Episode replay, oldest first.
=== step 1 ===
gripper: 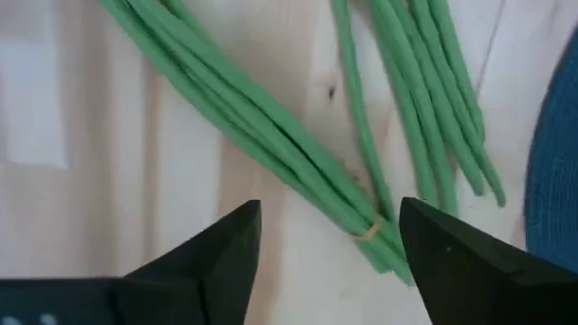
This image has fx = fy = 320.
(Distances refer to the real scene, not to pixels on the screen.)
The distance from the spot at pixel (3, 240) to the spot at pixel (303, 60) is 9 in.
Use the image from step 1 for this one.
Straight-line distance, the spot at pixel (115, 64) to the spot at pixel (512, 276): 7 in.
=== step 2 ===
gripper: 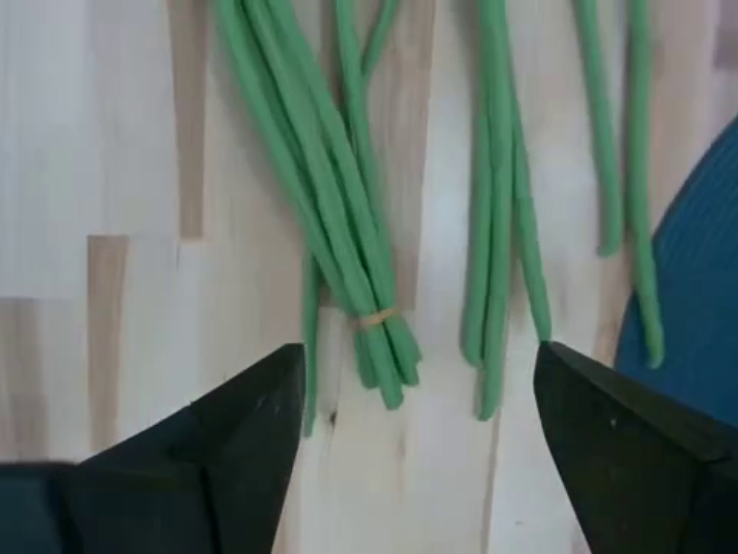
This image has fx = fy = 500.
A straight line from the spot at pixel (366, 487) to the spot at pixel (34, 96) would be 8 in long.
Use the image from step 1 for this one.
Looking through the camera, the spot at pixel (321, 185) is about 7 in away.
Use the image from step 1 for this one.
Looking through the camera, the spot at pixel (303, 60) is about 6 in away.
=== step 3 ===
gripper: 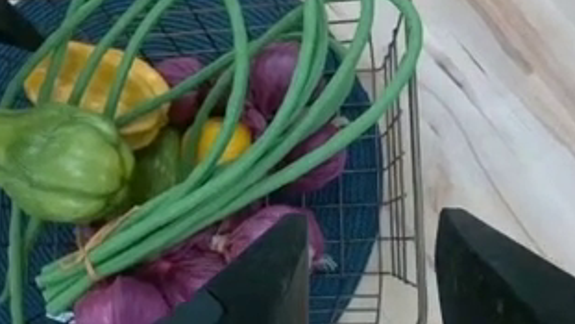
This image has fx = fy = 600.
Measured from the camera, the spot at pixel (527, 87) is 17 in away.
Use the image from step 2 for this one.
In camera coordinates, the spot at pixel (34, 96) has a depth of 7 in.
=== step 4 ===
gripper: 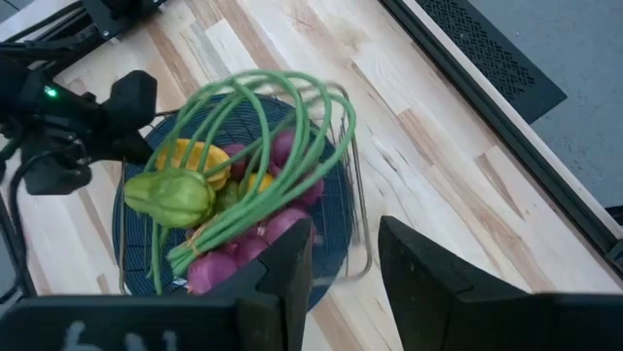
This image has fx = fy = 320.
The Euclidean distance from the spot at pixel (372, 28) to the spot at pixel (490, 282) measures 21 in.
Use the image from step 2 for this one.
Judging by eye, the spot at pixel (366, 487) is 9 in from the camera.
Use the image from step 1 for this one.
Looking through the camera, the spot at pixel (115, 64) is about 7 in away.
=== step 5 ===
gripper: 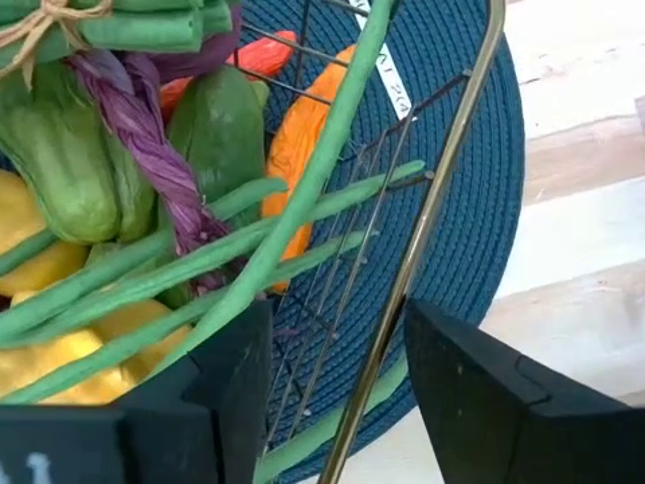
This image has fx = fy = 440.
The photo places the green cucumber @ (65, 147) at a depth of 5 in.
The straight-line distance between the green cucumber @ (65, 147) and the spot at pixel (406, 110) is 7 in.
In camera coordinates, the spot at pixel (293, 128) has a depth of 9 in.
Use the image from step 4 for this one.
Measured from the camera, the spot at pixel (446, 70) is 19 in away.
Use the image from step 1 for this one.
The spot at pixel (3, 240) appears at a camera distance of 8 in.
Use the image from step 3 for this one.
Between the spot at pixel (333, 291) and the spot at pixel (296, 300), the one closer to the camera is the spot at pixel (296, 300).
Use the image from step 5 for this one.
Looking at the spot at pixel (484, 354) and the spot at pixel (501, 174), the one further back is the spot at pixel (501, 174).
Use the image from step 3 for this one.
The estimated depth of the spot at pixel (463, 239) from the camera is 4 in.
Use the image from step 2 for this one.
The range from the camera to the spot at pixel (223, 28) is 7 in.
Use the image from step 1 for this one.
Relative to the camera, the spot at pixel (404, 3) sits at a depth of 6 in.
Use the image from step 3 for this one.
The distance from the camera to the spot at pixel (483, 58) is 18 in.
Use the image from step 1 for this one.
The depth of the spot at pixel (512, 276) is 2 in.
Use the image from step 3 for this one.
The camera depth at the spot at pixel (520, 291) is 3 in.
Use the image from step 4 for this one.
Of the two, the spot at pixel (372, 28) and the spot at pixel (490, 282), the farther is the spot at pixel (372, 28).
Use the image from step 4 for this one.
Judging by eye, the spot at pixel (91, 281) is 19 in from the camera.
